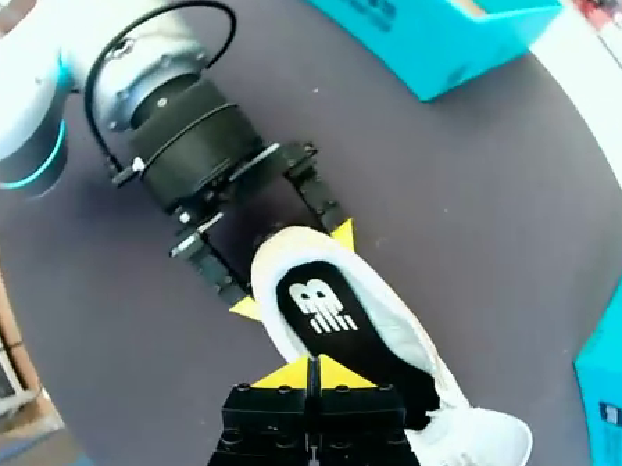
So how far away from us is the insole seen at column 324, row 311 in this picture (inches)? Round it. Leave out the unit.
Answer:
9
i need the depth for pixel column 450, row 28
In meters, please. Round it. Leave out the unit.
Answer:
0.20
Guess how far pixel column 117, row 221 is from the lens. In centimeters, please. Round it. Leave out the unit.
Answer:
28
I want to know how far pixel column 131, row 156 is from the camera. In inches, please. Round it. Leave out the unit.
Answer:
11
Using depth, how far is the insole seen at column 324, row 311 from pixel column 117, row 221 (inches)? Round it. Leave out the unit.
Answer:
10
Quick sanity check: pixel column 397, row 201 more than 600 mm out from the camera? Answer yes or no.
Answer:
No
